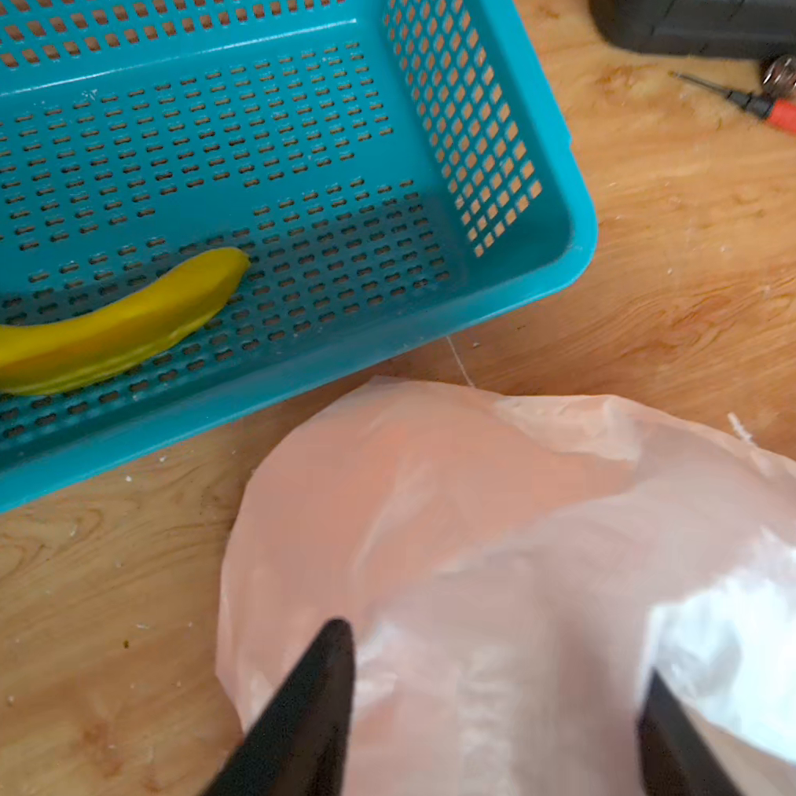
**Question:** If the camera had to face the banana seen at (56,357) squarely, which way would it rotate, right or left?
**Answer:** Left

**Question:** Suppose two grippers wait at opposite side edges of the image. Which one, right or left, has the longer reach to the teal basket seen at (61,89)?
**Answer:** Right

